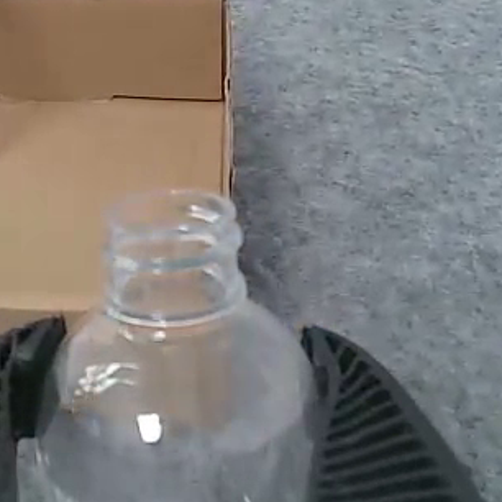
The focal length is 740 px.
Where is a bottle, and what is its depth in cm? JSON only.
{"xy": [176, 445], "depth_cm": 10.9}
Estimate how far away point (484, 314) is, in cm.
25.8
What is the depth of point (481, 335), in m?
0.25
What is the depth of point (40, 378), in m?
0.12
